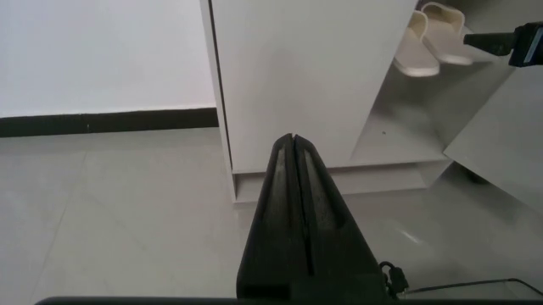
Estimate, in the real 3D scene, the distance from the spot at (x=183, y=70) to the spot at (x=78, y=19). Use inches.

It comes to 6 inches.

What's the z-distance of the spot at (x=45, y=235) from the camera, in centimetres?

Looks like 45 centimetres.

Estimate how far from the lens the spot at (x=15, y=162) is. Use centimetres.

About 52 centimetres.

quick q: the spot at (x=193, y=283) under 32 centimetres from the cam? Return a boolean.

false

